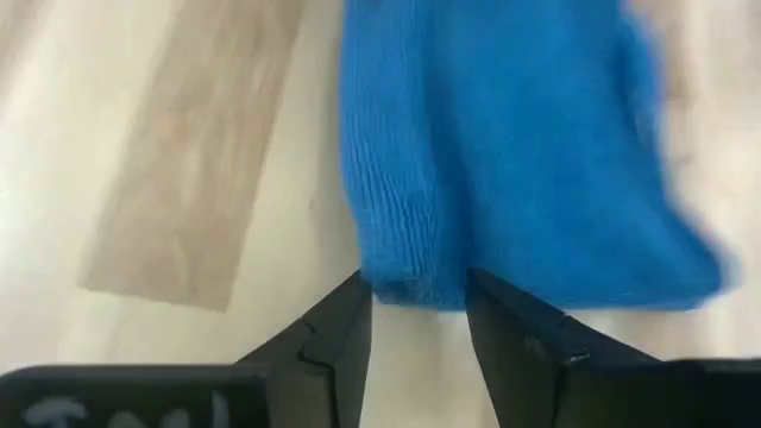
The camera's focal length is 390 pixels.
**Relative move from jaws to the blue microfiber towel seen at (501, 162)? Give it in m. Reply in plain English.**
My fingers reach the blue microfiber towel seen at (501, 162) once I move 0.031 metres right, 0.027 metres up and 0.033 metres forward.

